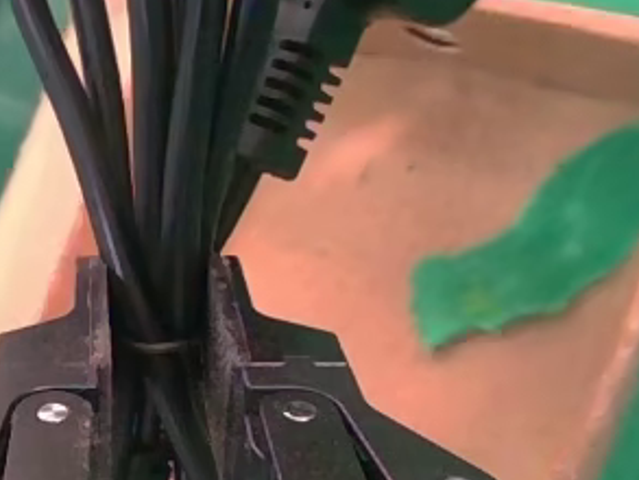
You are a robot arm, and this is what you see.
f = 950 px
<question>Need the farther of the spot at pixel (546,265) and the spot at pixel (221,116) from the camera.</question>
<answer>spot at pixel (546,265)</answer>
<question>Which is the more faraway one, the spot at pixel (637,291) or the spot at pixel (75,348)?</question>
<answer>spot at pixel (637,291)</answer>
<question>Which of these is closer to the viewer: the spot at pixel (203,310) or the spot at pixel (524,249)?</question>
<answer>spot at pixel (203,310)</answer>
<question>Of the two, the green scrap at (548,243) and the spot at pixel (341,422), which is closest to the camera?</question>
<answer>spot at pixel (341,422)</answer>
<question>If you measured straight from the green scrap at (548,243) to the spot at pixel (203,310) with a ruler, what would you get in m? Leave out the unit.</question>
<answer>0.176</answer>
<question>Roughly how far is the spot at pixel (524,249) from the spot at pixel (637,291) in the actual scene in m? Leave out the unit.</question>
<answer>0.045</answer>
